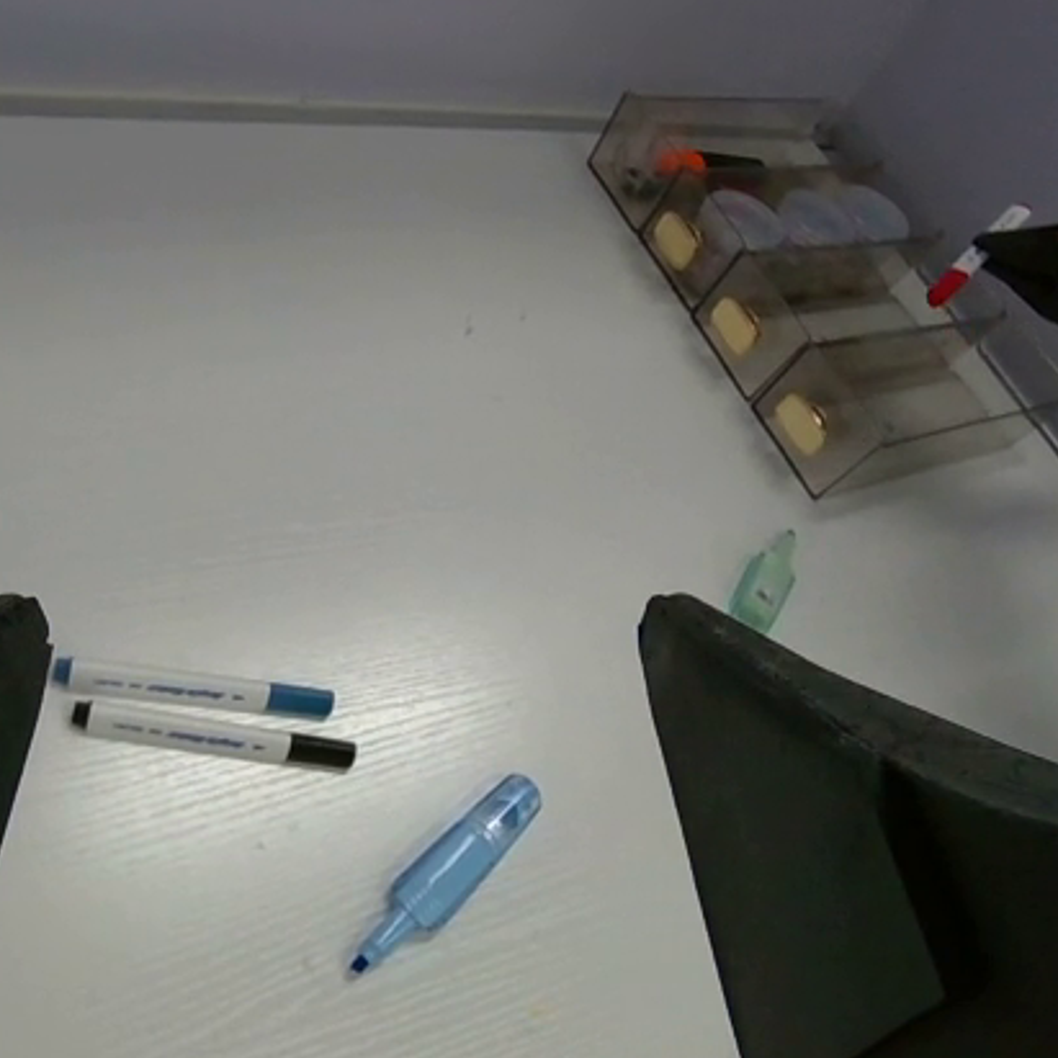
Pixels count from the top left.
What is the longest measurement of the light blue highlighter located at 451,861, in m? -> ~0.116 metres.
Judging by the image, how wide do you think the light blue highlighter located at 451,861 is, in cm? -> ~2.6 centimetres.
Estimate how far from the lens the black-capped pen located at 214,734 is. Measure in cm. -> ~42.9 centimetres.
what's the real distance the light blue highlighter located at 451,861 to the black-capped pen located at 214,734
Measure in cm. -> ~11.3 centimetres.
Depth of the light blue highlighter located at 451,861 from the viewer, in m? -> ~0.422 metres.
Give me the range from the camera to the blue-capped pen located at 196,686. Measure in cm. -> ~43.9 centimetres.
